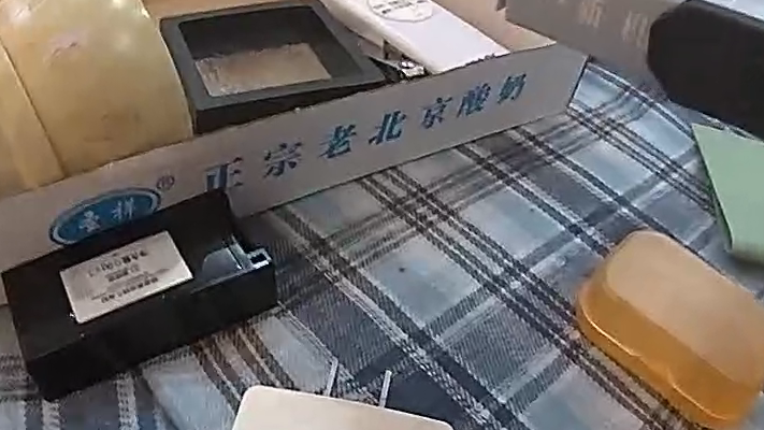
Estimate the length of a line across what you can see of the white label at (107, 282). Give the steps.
Real size ≈ 3.1 cm
Edges: (67, 299), (180, 253)
Apparent size = sqrt((180 - 67)^2 + (299 - 253)^2) = 122 px
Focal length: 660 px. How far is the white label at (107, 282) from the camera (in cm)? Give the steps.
Depth = focal length * real size / apparent size = 660 * 3.1 / 122 = 16.8 cm
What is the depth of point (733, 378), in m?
0.147
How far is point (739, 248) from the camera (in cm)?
20.0
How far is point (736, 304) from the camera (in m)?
0.165
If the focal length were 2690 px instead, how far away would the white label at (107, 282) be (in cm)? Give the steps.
Depth = focal length * real size / apparent size = 2690 * 3.1 / 122 = 68.4 cm
